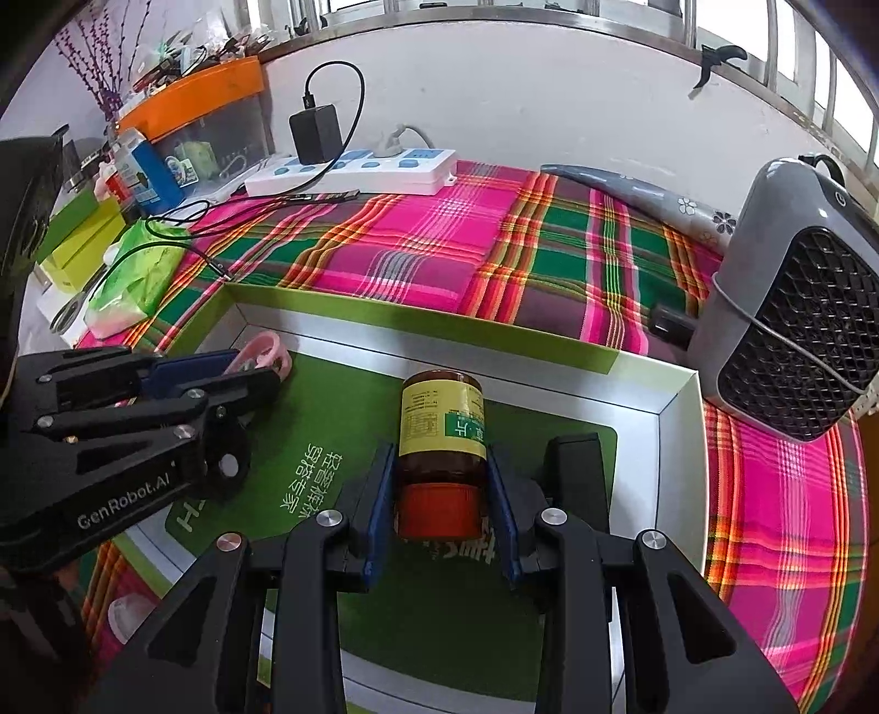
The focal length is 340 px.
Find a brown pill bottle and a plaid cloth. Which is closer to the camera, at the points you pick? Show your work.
Brown pill bottle: pixel (440, 464), depth ≈ 9.8 cm
Plaid cloth: pixel (514, 246), depth ≈ 22.4 cm
Depths: 9.8 < 22.4
Answer: brown pill bottle
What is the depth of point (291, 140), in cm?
48.0
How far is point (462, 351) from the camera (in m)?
0.145
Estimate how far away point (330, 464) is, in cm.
13.2
